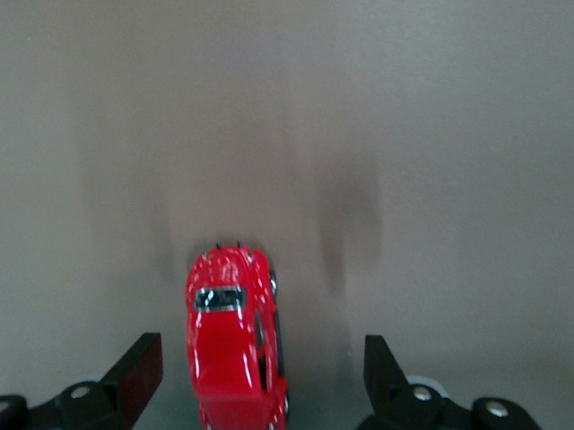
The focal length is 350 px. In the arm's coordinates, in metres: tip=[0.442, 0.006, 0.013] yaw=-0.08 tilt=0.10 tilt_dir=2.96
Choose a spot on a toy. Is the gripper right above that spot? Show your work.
Toy: pixel (231, 350)
Spot straight below the gripper: (266, 342)
Offset right in the image ~ -0.012 m
Offset up in the image ~ 0.003 m
Image right, in the arm's axes = (cos(yaw), sin(yaw)) = (cos(-0.08), sin(-0.08)) = (0.997, -0.080)
Image up, in the arm's axes = (-sin(yaw), cos(yaw)) = (0.080, 0.997)
Move = offset right * image right + offset up * image up = -0.012 * (0.997, -0.080) + 0.003 * (0.080, 0.997) = (-0.012, 0.004) m
Target = tip + move = (0.442, 0.006) + (-0.012, 0.004) = (0.430, 0.010) m
Length of the move = sqrt((-0.012)**2 + 0.004**2) = 0.013 m
Lined up (within 0.02 m)? 0.013 < 0.02, so yes
